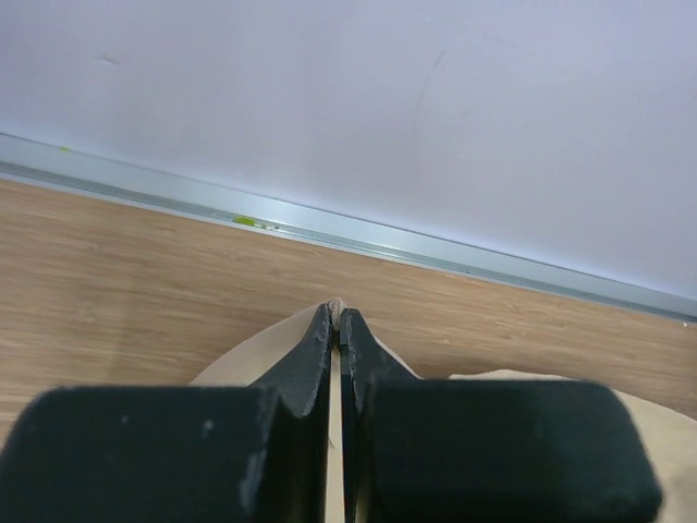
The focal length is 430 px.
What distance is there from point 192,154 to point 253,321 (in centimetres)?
14.0

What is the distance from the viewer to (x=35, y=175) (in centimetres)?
32.1

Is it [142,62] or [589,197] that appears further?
[589,197]

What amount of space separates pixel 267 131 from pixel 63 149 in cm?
17.2

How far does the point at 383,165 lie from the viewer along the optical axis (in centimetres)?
31.7

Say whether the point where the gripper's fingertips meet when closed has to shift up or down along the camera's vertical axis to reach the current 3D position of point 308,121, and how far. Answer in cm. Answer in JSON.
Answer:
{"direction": "up", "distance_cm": 11.0}

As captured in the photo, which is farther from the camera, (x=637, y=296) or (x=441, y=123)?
(x=637, y=296)

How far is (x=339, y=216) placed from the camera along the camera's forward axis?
39.1 centimetres

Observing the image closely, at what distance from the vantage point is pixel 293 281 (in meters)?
0.357

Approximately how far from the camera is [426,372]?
1.238 ft

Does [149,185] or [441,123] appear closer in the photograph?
[441,123]

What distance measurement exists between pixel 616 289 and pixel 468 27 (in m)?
0.398

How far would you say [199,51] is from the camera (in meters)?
0.230

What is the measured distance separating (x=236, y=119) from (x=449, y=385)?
0.281 m

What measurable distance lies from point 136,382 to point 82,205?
13.9cm

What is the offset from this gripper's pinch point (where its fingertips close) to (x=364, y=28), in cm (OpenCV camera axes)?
(1.1, -13.4, 6.0)

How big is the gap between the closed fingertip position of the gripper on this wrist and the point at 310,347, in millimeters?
44

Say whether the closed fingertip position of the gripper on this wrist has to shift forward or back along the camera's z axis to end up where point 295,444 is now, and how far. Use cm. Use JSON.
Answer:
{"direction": "back", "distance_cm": 10.3}

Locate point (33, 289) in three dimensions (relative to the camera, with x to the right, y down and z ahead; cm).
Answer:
(-22.1, 1.8, 29.5)

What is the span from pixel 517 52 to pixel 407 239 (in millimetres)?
211

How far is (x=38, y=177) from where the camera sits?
322 mm

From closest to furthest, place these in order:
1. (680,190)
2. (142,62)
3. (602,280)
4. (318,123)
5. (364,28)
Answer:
(364,28), (142,62), (318,123), (680,190), (602,280)

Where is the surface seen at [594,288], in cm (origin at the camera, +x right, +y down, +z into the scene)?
(27.3, 2.7, 47.5)

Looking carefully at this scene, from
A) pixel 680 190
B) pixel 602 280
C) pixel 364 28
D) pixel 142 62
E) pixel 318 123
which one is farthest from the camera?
pixel 602 280

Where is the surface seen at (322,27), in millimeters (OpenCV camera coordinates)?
(-13, -117, 210)

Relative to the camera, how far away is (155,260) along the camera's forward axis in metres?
0.326

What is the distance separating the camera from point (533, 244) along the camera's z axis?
42.2 centimetres
